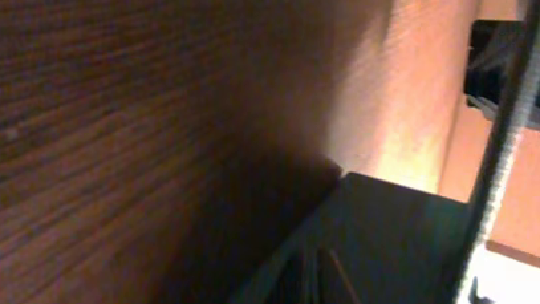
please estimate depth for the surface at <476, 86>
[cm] The depth is 21.9 centimetres.
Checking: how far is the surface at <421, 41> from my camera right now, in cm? 39.3 centimetres or so.
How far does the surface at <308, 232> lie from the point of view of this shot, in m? Approximately 0.234 metres.
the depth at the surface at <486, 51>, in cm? The depth is 22.9 centimetres.
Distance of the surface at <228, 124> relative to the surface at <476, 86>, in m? ~0.141 metres
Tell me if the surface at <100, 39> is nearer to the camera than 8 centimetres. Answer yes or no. no
